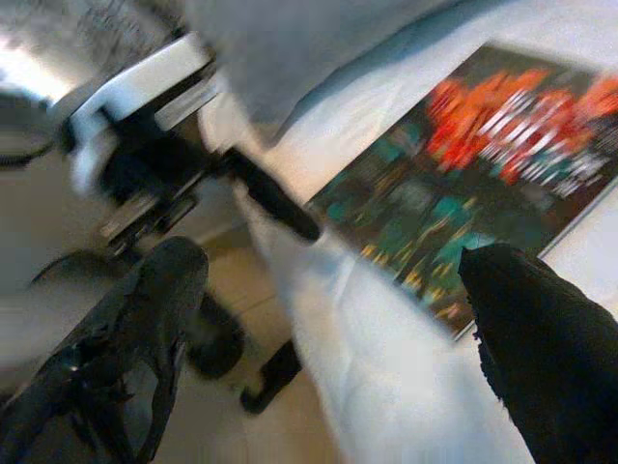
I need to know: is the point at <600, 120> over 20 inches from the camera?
no

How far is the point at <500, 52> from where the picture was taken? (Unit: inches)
12.0 inches

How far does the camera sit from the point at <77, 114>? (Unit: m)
0.154 meters

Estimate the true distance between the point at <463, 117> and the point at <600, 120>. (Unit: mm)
82 millimeters

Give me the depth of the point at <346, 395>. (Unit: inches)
9.7 inches

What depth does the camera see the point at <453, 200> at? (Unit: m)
0.256 meters

